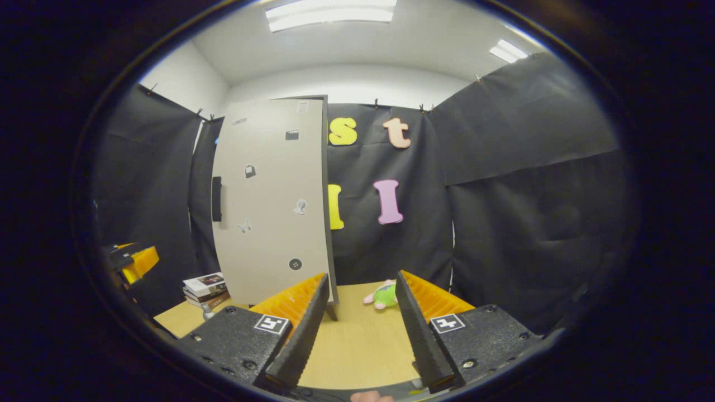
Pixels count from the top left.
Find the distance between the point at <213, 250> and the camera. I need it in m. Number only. 0.798
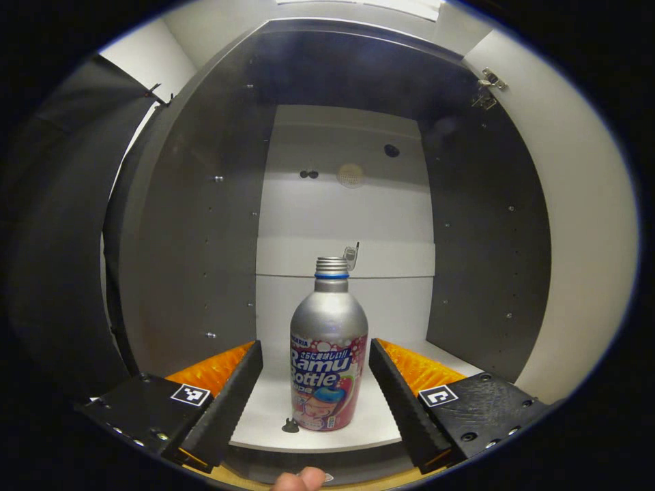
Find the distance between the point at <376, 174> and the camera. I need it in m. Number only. 0.377
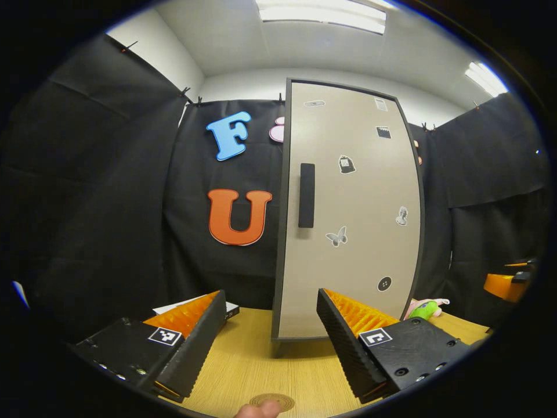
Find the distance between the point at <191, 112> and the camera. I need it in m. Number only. 0.930
